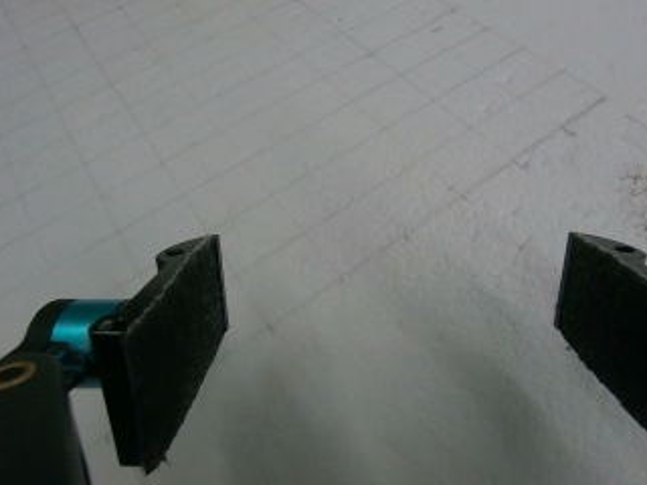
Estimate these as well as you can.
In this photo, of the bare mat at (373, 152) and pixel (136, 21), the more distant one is pixel (136, 21).
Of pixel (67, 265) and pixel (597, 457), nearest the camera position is pixel (597, 457).
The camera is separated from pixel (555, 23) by 183 millimeters.
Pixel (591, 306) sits 84 millimeters from the camera.
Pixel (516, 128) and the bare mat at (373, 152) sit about 52 millimeters from each other.
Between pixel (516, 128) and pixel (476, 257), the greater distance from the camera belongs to pixel (516, 128).
